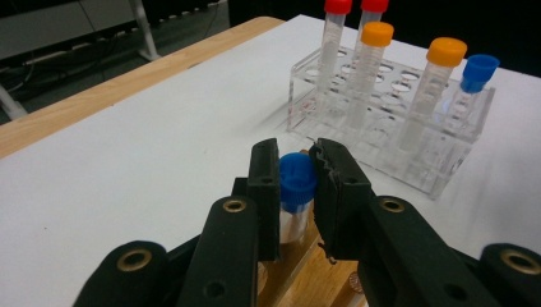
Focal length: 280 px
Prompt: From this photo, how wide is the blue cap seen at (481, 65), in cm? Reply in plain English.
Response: From the image, the width of the blue cap seen at (481, 65) is estimated at 1.5 cm.

